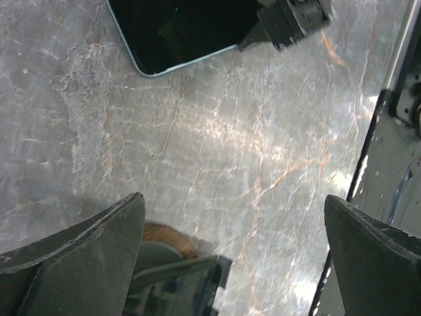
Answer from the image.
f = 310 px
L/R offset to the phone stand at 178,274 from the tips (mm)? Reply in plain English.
The off-center distance of the phone stand at 178,274 from the gripper centerline is 39 mm to the left.

